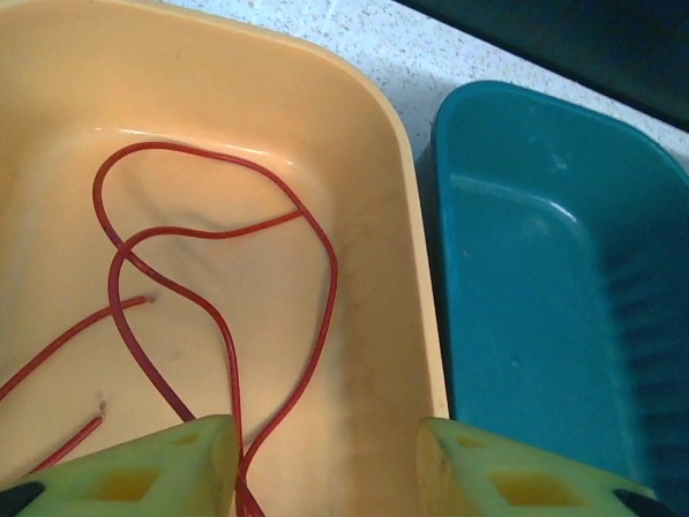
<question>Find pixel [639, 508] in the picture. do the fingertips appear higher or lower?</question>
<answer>Higher</answer>
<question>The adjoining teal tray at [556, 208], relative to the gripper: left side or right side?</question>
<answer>Right</answer>
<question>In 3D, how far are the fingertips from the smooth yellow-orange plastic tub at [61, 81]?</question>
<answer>About 17.5 centimetres</answer>
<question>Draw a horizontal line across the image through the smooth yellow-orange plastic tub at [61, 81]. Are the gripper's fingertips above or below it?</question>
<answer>Below</answer>
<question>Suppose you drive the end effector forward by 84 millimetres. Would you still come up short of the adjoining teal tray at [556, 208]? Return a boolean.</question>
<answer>True</answer>
